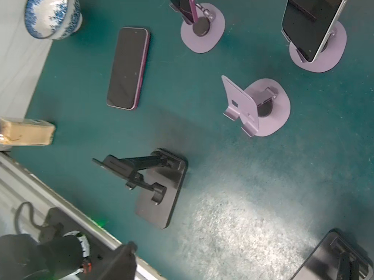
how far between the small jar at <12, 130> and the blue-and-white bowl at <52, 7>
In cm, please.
My estimate is 25.1 cm.
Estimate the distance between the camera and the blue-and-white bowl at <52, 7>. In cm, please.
60.4 cm from the camera.
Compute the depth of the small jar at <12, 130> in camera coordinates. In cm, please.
Close to 56.0 cm.
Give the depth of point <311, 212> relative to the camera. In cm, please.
33.8 cm, roughly.
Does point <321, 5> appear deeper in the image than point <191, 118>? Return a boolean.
false
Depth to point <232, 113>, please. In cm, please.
Depth: 35.9 cm.
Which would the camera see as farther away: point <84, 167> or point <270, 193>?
I'd go with point <84, 167>.
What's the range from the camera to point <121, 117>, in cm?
I'd estimate 54.0 cm.
